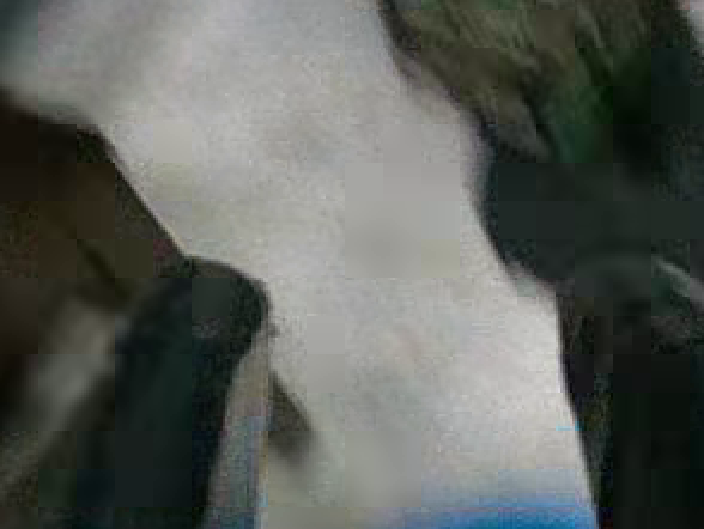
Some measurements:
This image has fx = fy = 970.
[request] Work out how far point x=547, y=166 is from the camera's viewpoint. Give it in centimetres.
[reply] About 81.3 cm.
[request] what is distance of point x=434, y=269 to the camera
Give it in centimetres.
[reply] About 81.4 cm.
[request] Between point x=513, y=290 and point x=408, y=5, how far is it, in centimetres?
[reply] About 25.6 cm.
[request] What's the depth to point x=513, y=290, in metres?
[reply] About 0.795 m.
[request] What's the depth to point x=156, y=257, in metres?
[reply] About 0.504 m.
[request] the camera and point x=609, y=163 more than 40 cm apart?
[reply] Yes.
